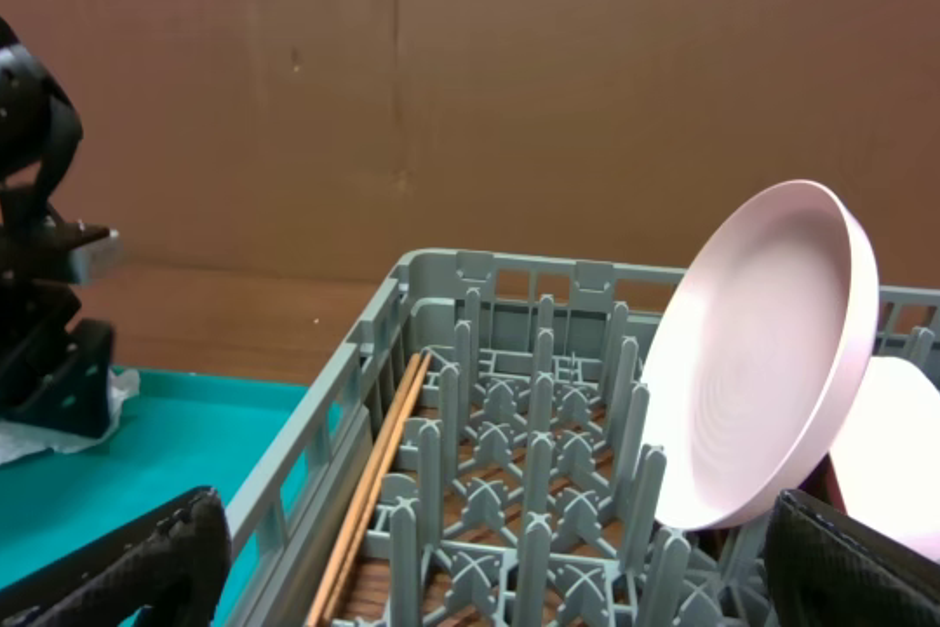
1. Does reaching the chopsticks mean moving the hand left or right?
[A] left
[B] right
A
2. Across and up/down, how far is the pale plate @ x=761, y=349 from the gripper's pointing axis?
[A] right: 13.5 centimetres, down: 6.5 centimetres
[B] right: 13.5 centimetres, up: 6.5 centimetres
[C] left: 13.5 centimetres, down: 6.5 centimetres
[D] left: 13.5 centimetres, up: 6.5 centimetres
A
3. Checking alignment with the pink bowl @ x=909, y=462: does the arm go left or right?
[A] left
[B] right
B
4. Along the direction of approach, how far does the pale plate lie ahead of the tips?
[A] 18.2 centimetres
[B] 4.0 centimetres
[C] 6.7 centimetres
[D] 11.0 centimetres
A
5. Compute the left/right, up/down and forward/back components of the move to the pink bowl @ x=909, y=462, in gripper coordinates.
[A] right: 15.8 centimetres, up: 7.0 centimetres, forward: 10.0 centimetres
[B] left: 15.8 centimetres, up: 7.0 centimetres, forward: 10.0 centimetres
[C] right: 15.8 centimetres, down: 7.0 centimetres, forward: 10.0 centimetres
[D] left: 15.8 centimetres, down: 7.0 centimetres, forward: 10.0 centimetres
C
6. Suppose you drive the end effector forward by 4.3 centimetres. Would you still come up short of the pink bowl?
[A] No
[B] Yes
B
